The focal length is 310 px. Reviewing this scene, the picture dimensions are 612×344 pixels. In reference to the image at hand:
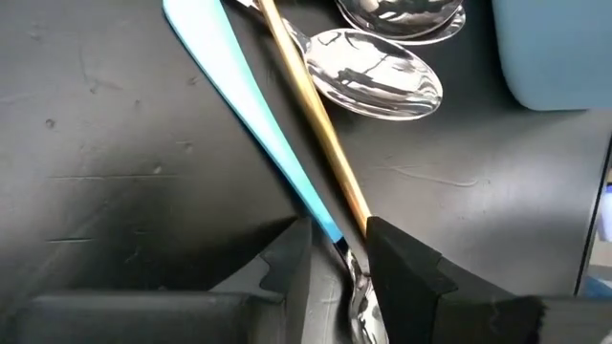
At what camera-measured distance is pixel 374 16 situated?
0.379 feet

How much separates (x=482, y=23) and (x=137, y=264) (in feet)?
0.65

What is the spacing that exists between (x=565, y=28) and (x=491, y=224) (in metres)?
0.10

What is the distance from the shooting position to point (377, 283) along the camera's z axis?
0.304 ft

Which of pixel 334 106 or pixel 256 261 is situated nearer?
pixel 256 261

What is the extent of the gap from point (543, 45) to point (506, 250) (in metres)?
0.11

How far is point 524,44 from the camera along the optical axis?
161 millimetres

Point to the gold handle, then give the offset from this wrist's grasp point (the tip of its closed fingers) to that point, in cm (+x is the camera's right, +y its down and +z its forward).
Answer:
(316, 120), offset (-0.8, -3.7, -0.6)

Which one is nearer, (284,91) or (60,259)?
(60,259)

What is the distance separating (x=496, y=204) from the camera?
168 millimetres

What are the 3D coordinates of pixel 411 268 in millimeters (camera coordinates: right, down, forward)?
(23, 21, 69)

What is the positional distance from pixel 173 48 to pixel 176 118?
20 mm

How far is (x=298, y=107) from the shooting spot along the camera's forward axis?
108mm

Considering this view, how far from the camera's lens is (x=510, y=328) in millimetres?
41

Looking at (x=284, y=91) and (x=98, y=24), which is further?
(x=284, y=91)

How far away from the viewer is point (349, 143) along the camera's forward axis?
0.12m

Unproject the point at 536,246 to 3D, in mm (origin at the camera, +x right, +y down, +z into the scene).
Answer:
(140, 44, 188)

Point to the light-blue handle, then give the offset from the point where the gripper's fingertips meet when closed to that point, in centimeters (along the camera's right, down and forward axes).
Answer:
[251, 124], offset (-2.8, -3.5, -1.3)

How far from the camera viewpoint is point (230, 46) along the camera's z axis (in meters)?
0.10
